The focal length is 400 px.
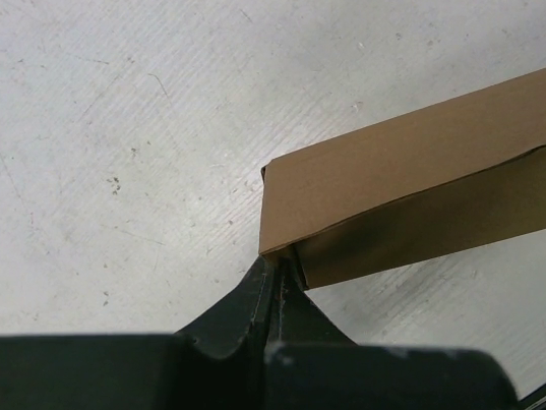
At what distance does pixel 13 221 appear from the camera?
28.7cm

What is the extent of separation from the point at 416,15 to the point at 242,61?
0.333 ft

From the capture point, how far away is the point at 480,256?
0.725 feet

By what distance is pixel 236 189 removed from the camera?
250 mm

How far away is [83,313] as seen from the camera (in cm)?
28.1

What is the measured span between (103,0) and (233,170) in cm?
13.6

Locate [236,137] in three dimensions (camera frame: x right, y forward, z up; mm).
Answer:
(-22, 247, 41)

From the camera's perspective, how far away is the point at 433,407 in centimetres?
2.9

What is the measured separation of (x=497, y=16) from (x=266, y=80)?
0.427 ft

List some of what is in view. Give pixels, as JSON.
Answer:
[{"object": "plain brown cardboard paper box", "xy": [430, 170]}]

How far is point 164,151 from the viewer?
0.26m

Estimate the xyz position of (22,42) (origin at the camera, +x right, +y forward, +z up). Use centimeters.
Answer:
(-16.6, 27.5, 10.8)

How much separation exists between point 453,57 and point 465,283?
4.99 inches

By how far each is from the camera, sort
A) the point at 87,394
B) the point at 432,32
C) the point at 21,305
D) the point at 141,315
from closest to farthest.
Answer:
1. the point at 87,394
2. the point at 432,32
3. the point at 141,315
4. the point at 21,305

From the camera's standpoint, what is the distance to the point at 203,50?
248 millimetres

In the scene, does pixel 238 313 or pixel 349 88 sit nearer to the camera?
pixel 238 313

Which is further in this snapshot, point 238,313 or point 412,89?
point 412,89

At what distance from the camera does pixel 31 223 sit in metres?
0.28
